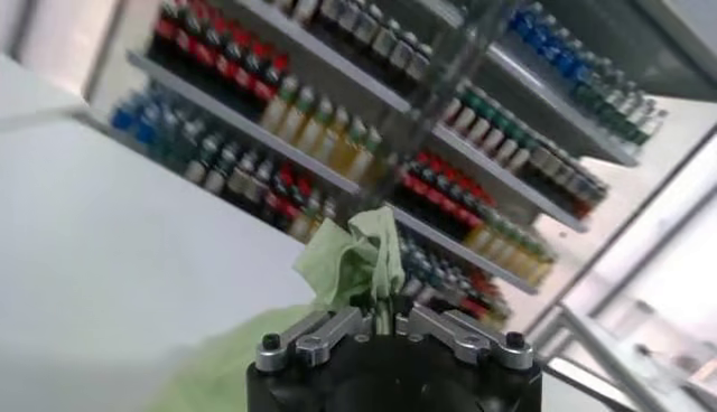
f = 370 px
distance camera the surface at (642, 278)
I need it in m. Round it. -> 2.5 meters.
how far apart the surface at (539, 61) and the surface at (672, 283)
I need it in m. Round it. -> 2.1 meters.
Which one is less deep in the scene, the surface at (583, 362) or the surface at (539, 61)? -> The surface at (539, 61).
Along the viewing direction, how far away is the surface at (368, 114)? I need it in m. Round it. -> 1.6 meters.
camera to the surface at (672, 283) distance pls
I need it in m. Round it. -> 2.5 meters.
Tell me if the surface at (182, 314) is beyond 0.5 meters from the camera. (Y/N) -> N.
Let me know the depth of the surface at (676, 194). I need it in m. Round it. -> 2.3 meters.
